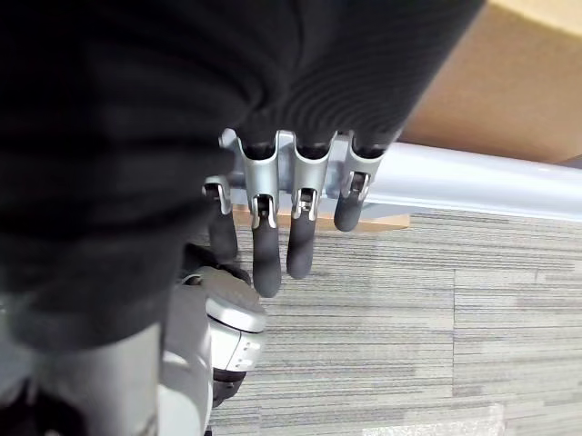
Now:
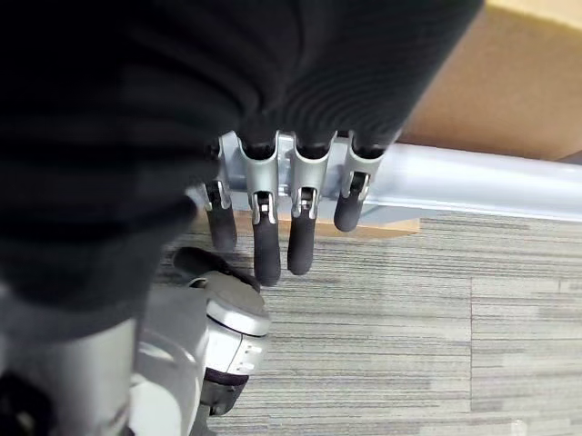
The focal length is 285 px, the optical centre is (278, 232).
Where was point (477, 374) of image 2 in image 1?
[459, 361]
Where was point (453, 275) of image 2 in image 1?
[438, 267]
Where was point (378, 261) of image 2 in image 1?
[367, 254]
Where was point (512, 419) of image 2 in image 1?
[491, 402]
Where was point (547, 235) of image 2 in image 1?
[526, 229]
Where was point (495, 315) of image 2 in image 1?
[475, 305]
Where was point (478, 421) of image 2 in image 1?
[459, 405]
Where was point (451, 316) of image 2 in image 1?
[435, 306]
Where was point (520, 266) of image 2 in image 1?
[500, 258]
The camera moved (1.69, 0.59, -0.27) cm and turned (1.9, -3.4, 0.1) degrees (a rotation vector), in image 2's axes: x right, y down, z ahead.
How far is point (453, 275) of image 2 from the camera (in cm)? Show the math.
Match in image 1: (438, 267)
Lens distortion: small
With the camera's turn undone = (438, 267) rotated by (-1.9, 3.4, -0.1) degrees = (462, 278)
Disparity in x = 462 − 453 = 9 px, too small to triangulate
Depth by eye ≈ 63.0 cm
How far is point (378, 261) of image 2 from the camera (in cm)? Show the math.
Match in image 1: (367, 254)
Lens distortion: small
With the camera's turn undone = (367, 254) rotated by (-1.9, 3.4, -0.1) degrees = (386, 264)
Disparity in x = 386 − 378 = 8 px, too small to triangulate
Depth by eye ≈ 61.2 cm
